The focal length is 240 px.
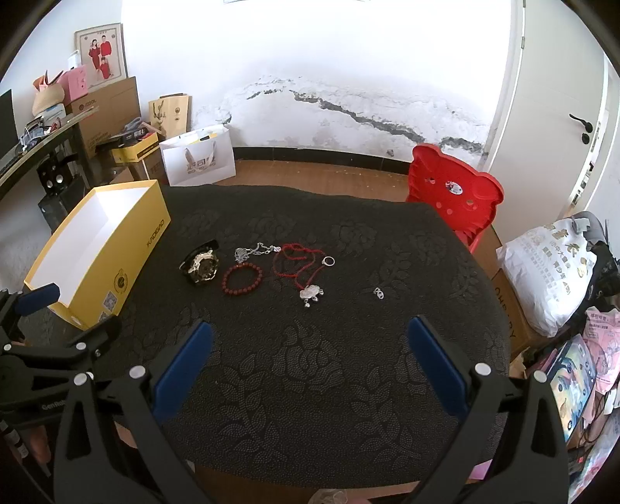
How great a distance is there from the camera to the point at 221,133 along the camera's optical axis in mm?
1207

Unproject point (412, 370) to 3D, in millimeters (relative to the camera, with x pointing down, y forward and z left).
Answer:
(161, 279, -140)

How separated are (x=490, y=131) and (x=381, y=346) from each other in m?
1.88

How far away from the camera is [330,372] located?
0.28 m

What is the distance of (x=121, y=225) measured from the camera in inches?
11.80

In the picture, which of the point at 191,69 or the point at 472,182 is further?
the point at 191,69

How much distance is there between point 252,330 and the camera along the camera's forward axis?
0.31m

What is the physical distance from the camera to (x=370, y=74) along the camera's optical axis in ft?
3.79

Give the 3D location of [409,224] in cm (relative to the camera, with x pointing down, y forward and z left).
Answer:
(-6.6, 49.9, -22.0)

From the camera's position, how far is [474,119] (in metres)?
1.21

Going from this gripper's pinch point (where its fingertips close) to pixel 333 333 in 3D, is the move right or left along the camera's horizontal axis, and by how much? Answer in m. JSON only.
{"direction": "right", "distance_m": 0.029}

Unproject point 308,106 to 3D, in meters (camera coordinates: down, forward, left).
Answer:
(-0.979, 1.363, 0.023)

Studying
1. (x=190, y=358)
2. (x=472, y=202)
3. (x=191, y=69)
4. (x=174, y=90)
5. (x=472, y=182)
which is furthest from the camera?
(x=174, y=90)

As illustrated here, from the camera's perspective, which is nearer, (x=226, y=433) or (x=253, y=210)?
(x=226, y=433)

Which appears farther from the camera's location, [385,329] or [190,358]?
[385,329]

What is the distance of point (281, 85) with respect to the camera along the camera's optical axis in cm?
125.9

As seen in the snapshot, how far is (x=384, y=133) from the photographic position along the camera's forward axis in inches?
56.74

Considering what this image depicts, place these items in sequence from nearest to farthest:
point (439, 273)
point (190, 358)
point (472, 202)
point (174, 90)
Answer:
point (190, 358) < point (439, 273) < point (472, 202) < point (174, 90)

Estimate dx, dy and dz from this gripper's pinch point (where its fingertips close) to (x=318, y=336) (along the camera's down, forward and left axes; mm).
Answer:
(77, 186, -9)

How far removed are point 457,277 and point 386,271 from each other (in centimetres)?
15.1

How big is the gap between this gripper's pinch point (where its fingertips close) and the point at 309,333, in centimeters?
20.3

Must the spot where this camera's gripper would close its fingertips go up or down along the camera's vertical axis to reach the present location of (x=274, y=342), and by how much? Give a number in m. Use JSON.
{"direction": "down", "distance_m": 0.083}

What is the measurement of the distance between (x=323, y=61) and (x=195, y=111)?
0.98 metres

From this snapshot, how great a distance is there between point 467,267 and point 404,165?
1.39m

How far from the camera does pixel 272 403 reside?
0.25m

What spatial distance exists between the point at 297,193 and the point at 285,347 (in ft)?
1.22

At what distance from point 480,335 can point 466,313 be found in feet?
0.16
